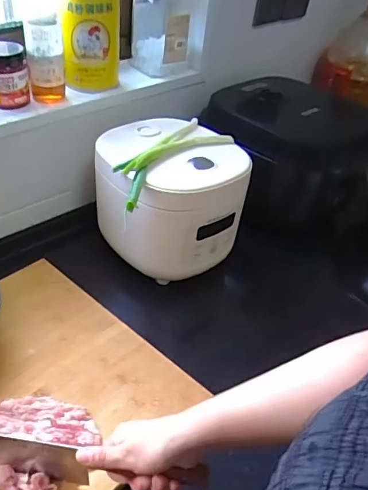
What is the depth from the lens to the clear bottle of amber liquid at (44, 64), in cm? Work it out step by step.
Edge pixels: (40, 16), (51, 103)
Physical span across the line of sight ~ 14.3 cm
Apparent span = sqrt((51 - 40)**2 + (103 - 16)**2) = 88 px
Focal length ~ 450 px
Distance from the camera = focal length * physical span / apparent span = 450 * 14.3 / 88 = 73.1 cm
